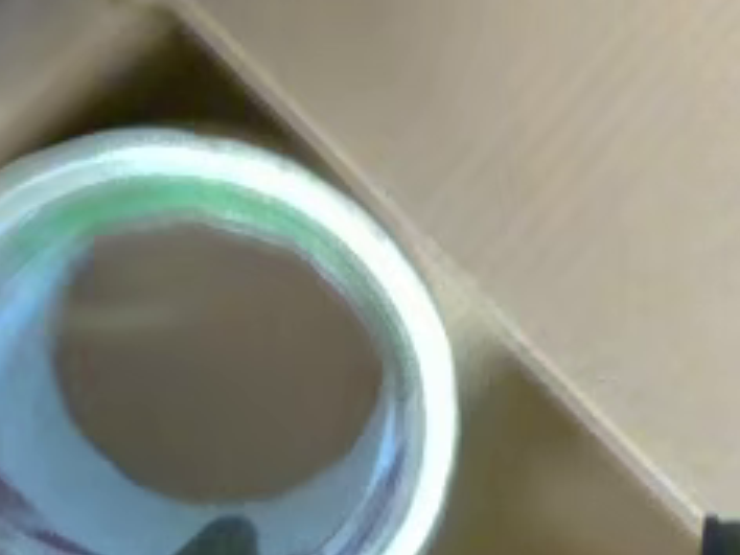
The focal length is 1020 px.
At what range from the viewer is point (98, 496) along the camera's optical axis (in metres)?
0.24

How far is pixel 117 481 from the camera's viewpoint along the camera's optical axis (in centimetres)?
24.8

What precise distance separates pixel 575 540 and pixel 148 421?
107 mm

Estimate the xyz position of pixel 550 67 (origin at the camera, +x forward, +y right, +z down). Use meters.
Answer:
(0.229, 0.042, -0.048)

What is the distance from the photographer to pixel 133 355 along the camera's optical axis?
0.799 feet

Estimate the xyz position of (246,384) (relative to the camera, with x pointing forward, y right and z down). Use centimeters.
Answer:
(24.5, -2.8, 2.4)

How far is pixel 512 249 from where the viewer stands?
0.779 ft

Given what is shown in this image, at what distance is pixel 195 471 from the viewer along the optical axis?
0.25 metres

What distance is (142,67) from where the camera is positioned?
0.752 ft

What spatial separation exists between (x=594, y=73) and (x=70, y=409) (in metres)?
0.14

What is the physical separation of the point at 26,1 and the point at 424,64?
0.09 metres

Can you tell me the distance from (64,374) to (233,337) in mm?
39

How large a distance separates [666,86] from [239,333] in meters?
0.12

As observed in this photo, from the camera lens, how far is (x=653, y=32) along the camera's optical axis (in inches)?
8.93

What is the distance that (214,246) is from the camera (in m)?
0.24

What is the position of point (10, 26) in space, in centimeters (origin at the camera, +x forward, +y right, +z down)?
(22.8, -7.8, -5.5)

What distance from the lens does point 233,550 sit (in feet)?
0.29

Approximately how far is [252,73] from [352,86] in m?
0.02
